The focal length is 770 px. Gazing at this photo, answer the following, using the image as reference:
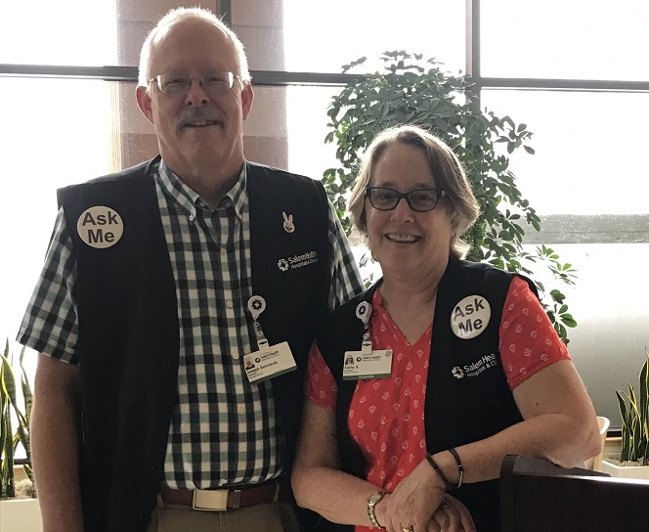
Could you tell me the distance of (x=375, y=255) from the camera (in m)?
1.94

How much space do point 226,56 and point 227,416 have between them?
0.95 metres

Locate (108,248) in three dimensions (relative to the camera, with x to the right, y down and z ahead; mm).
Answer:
(-553, -44, 1963)

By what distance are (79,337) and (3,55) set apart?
10.8 ft

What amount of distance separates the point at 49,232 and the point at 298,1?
84.1 inches

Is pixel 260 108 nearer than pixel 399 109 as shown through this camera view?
No

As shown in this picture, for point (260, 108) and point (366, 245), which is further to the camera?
point (260, 108)

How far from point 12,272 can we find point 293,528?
3271 mm

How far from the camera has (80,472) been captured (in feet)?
6.44

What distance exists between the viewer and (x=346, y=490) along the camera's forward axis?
1755 mm

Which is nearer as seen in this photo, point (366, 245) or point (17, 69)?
point (366, 245)

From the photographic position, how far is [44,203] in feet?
15.4

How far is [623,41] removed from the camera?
534 cm

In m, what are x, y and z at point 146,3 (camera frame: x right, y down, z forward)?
(-1.08, -1.59, 4.64)

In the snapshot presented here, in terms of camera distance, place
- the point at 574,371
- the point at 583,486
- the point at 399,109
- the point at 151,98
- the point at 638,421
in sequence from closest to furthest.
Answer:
the point at 583,486
the point at 574,371
the point at 151,98
the point at 399,109
the point at 638,421

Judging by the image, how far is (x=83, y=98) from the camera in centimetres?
470

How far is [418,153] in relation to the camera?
6.24ft

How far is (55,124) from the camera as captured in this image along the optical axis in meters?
4.70

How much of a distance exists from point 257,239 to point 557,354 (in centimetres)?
84

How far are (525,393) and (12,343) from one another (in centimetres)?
369

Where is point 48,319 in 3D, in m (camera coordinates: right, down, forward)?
(-0.69, 0.13, 1.93)

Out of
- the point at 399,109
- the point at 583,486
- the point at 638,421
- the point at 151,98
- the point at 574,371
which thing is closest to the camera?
the point at 583,486

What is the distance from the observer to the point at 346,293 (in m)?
2.21
